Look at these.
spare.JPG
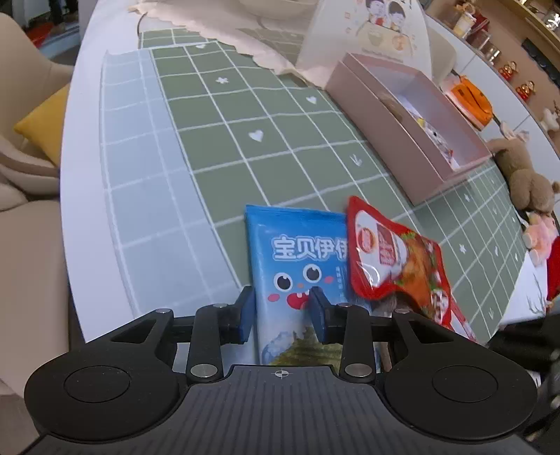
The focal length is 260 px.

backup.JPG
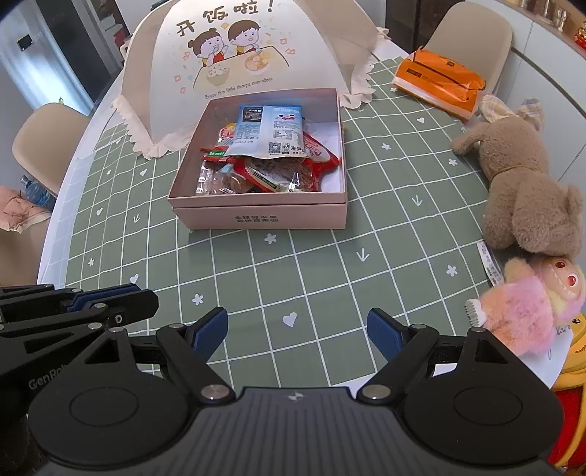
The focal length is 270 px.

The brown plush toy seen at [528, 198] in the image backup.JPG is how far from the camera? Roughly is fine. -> 8 inches
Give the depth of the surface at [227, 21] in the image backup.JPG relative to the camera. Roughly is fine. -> 13 inches
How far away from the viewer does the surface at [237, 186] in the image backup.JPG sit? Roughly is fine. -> 12 inches
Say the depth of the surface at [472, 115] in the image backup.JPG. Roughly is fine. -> 14 inches
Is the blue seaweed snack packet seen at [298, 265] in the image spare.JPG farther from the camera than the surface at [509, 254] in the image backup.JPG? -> No
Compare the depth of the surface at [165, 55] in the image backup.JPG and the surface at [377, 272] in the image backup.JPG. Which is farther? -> The surface at [165, 55] in the image backup.JPG
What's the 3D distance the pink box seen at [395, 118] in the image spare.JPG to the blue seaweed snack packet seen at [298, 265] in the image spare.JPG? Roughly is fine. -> 8 inches
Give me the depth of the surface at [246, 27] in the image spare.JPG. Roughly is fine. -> 14 inches
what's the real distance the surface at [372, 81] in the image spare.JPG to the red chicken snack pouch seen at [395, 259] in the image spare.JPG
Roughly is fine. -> 8 inches
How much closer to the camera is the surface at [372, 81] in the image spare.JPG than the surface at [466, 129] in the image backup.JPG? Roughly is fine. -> 4 inches
